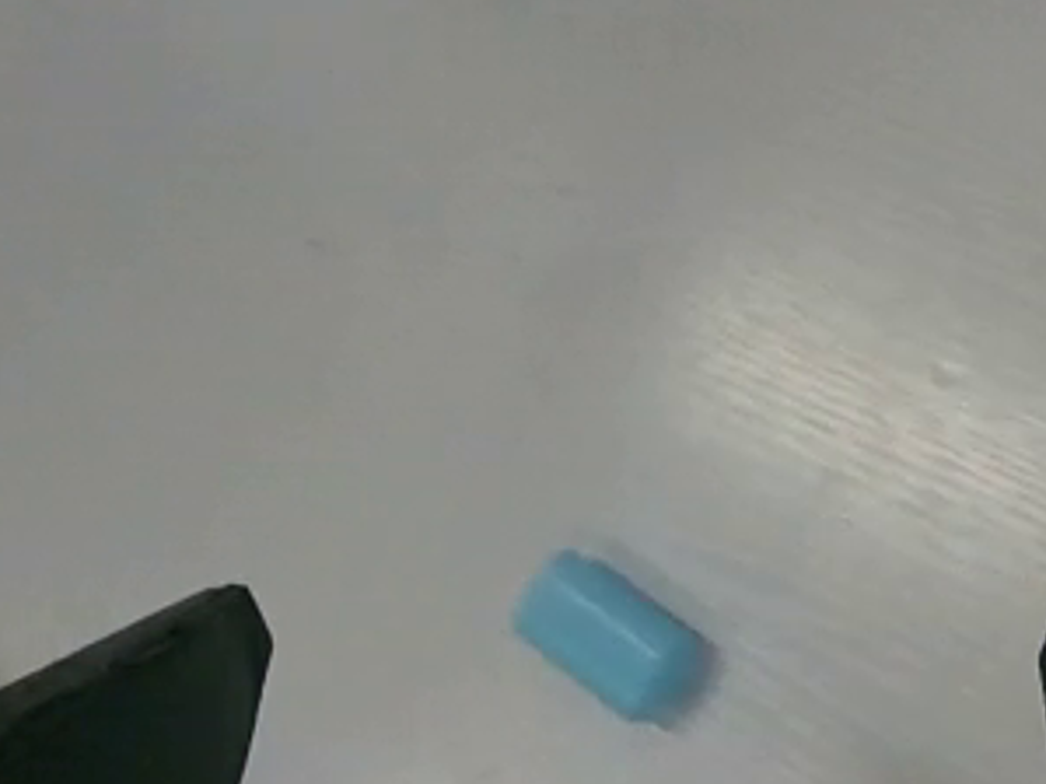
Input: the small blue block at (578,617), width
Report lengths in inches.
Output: ~1.0 in
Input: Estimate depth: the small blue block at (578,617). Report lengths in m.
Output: ~0.312 m
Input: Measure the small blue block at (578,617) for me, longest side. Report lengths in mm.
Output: ~45 mm
